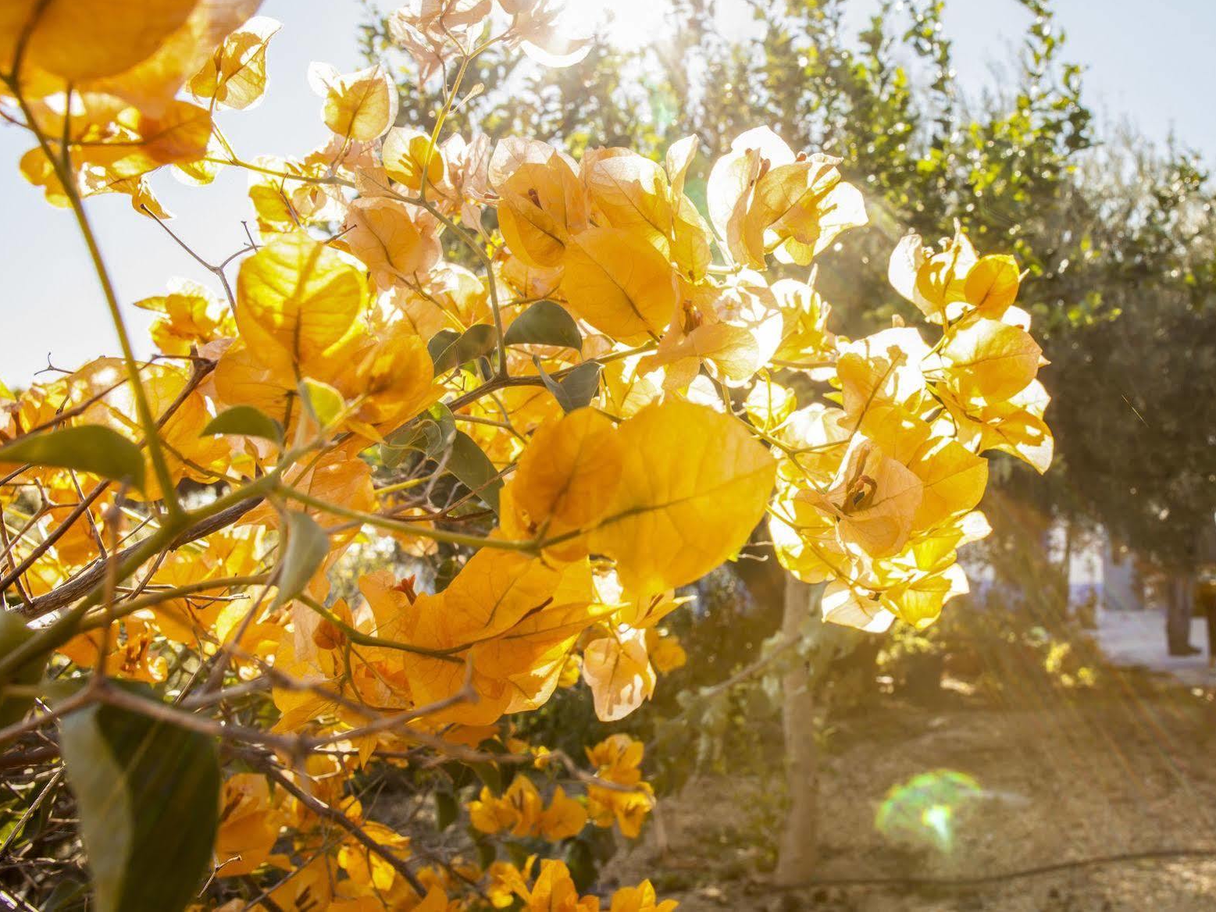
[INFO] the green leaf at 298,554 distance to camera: 19 inches
